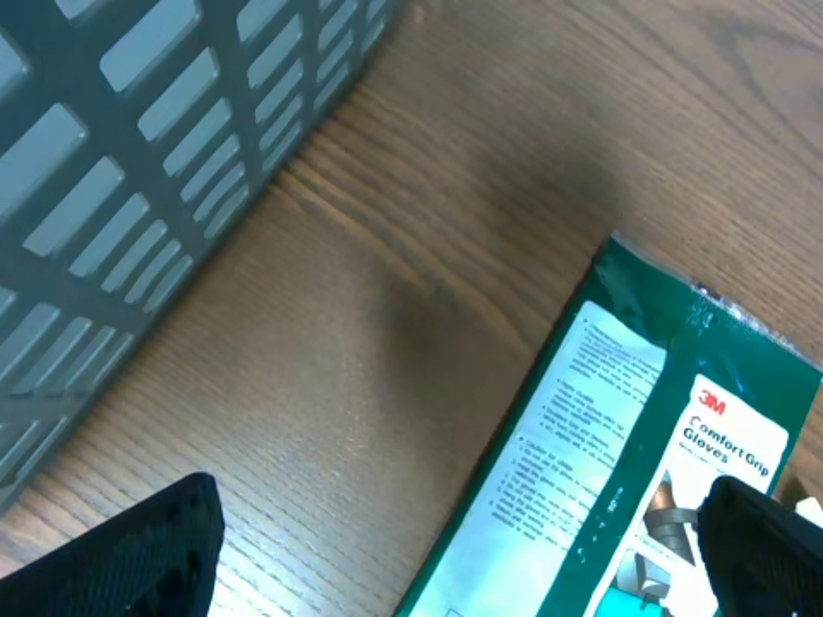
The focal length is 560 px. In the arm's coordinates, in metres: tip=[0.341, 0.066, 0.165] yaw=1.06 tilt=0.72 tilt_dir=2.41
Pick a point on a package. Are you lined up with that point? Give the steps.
Package: at (666, 396)
Spot straight below the gripper: (383, 470)
Offset right in the picture ~ 0.139 m
Offset up in the picture ~ 0.037 m
Picture right, in the arm's axes = (cos(yaw), sin(yaw)) = (cos(1.06), sin(1.06)) = (0.489, 0.872)
Picture up, in the arm's axes = (-sin(yaw), cos(yaw)) = (-0.872, 0.489)
Move = offset right * picture right + offset up * picture up = 0.139 * (0.489, 0.872) + 0.037 * (-0.872, 0.489) = (0.036, 0.139) m
Goal = tip + move = (0.341, 0.066) + (0.036, 0.139) = (0.377, 0.205) m
Distance to move = sqrt(0.036**2 + 0.139**2) = 0.144 m
Lined up (within 0.02 m)? 0.144 >= 0.02, so no
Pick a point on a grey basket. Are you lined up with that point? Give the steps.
Grey basket: at (114, 113)
Spot straight below the gripper: (383, 470)
Offset right in the picture ~ -0.071 m
Offset up in the picture ~ 0.078 m
Picture right, in the arm's axes = (cos(yaw), sin(yaw)) = (cos(1.06), sin(1.06)) = (0.489, 0.872)
Picture up, in the arm's axes = (-sin(yaw), cos(yaw)) = (-0.872, 0.489)
Move = offset right * picture right + offset up * picture up = -0.071 * (0.489, 0.872) + 0.078 * (-0.872, 0.489) = (-0.103, -0.024) m
Goal = tip + move = (0.341, 0.066) + (-0.103, -0.024) = (0.238, 0.042) m
Distance to move = sqrt((-0.103)**2 + (-0.024)**2) = 0.106 m
Lined up (within 0.02 m)? 0.106 >= 0.02, so no
